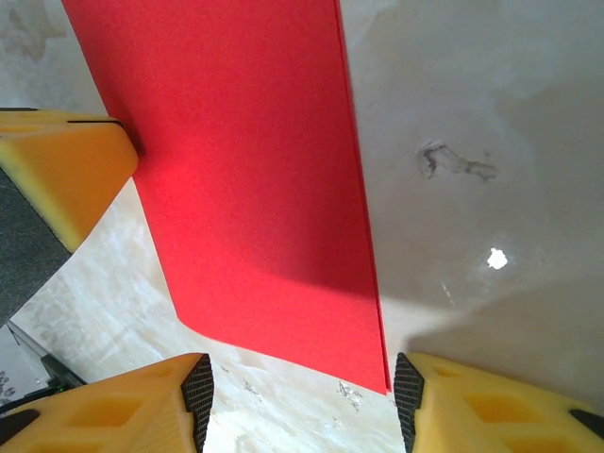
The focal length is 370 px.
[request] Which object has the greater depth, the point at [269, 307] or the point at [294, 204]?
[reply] the point at [269, 307]
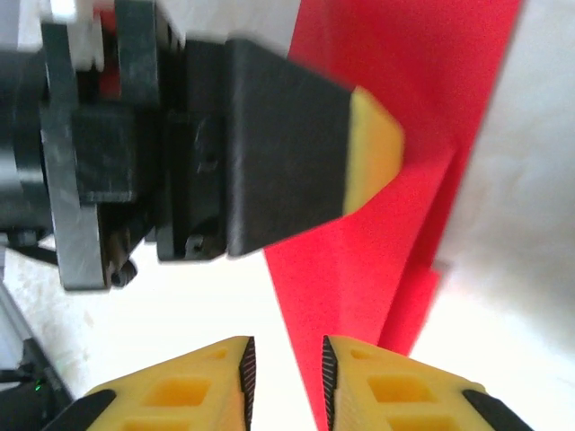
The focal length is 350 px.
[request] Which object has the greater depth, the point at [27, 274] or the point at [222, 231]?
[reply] the point at [27, 274]
